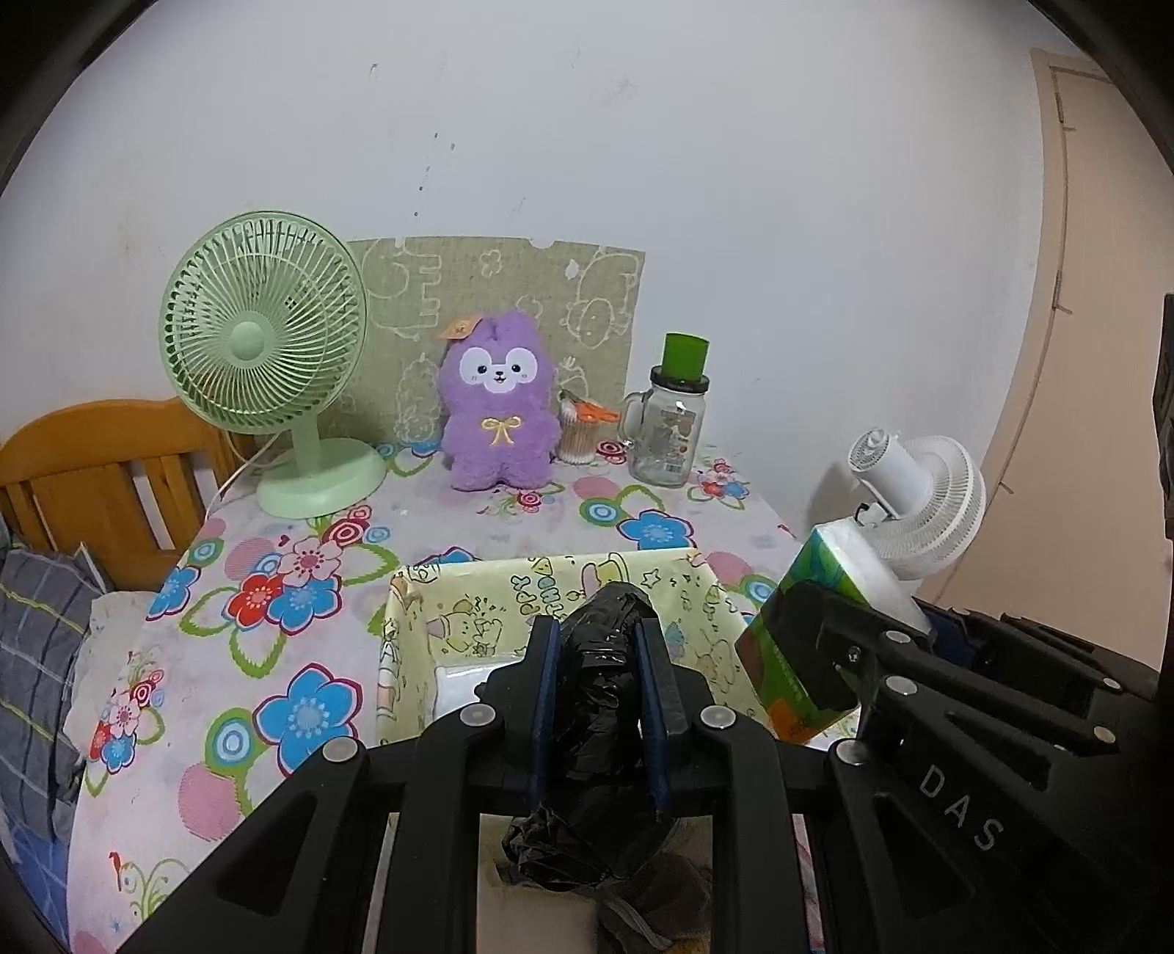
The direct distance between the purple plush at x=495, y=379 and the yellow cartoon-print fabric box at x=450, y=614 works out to 312 millimeters.
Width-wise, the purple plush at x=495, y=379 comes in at 125 millimeters.
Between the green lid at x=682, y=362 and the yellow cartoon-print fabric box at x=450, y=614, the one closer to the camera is the yellow cartoon-print fabric box.
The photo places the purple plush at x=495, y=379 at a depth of 490 millimeters.
